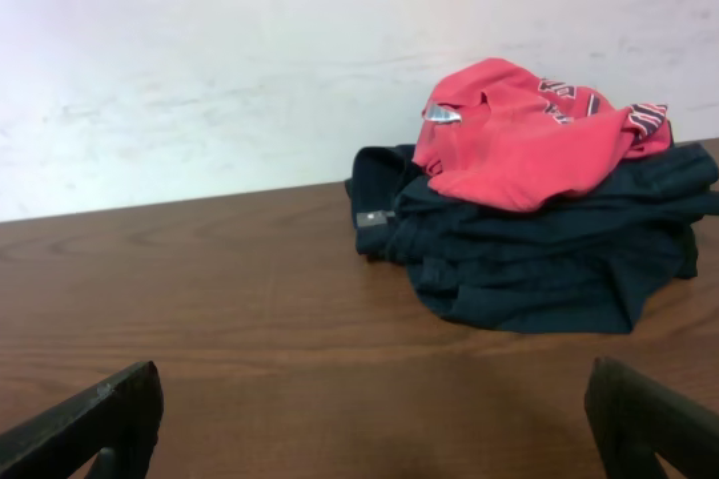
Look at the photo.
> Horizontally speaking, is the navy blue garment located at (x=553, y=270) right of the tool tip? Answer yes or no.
Yes.
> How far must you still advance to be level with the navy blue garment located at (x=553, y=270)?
0.229 metres from the fingertips.
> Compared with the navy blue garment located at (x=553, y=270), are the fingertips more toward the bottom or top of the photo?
The fingertips are nearer the bottom of the photo than the navy blue garment located at (x=553, y=270).
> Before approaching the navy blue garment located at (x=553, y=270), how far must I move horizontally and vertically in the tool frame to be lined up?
The gripper should go 0.144 metres to the right and 0.095 metres down.
